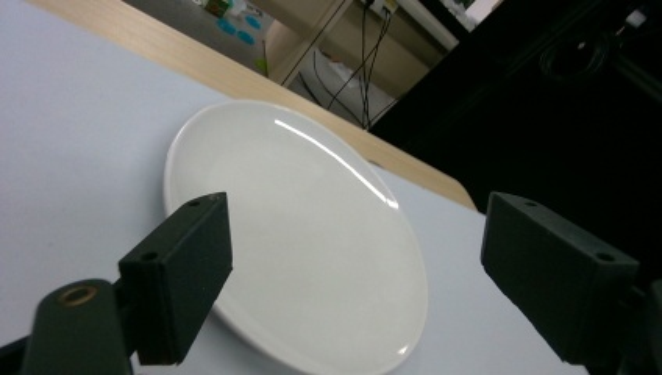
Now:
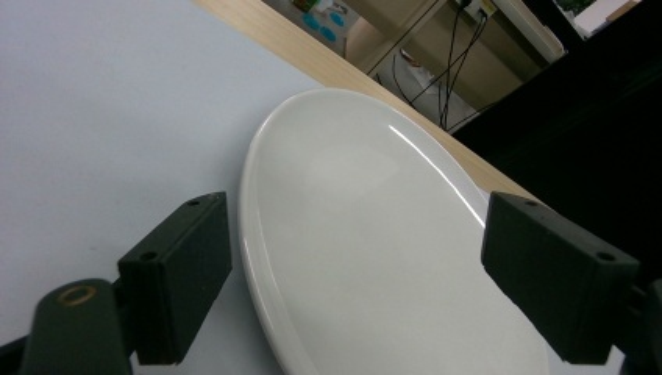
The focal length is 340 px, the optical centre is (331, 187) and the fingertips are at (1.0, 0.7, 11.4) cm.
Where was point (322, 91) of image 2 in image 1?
[229, 104]
